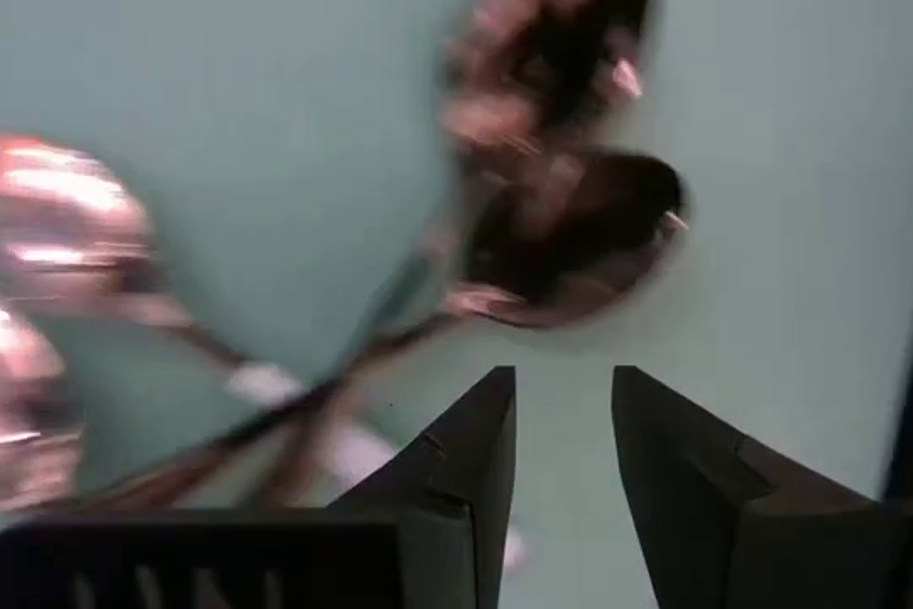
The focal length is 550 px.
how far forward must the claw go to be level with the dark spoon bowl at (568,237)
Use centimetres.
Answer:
5.7 cm
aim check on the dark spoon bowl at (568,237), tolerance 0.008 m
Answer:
No
